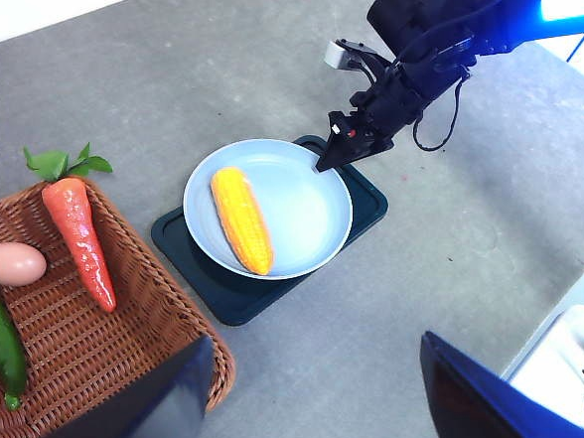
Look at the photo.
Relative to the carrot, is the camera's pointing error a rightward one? Yes
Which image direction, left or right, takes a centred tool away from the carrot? Right
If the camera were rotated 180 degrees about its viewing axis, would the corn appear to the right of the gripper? Yes
